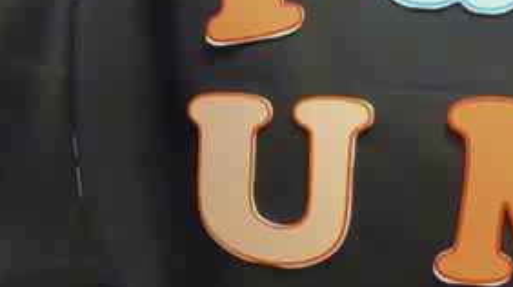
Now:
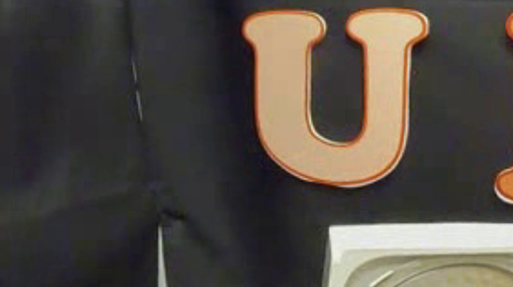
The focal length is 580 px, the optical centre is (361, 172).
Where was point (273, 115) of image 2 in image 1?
[217, 196]
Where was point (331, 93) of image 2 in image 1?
[276, 177]
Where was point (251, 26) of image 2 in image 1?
[197, 106]
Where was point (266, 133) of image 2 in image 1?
[209, 214]
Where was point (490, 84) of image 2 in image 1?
[430, 171]
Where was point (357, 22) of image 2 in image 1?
[304, 109]
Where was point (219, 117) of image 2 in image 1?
[160, 192]
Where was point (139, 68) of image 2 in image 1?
[79, 139]
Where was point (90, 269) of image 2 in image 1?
out of view
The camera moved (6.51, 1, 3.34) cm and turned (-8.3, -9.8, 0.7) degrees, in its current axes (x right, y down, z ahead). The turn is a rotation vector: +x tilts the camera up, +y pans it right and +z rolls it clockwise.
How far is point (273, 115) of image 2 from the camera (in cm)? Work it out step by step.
Same point in image 1: (217, 196)
Lens distortion: too large to triangulate
Depth: about 95.3 cm
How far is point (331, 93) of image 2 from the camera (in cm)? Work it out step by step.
Same point in image 1: (276, 177)
Lens distortion: too large to triangulate
Depth: about 89.6 cm
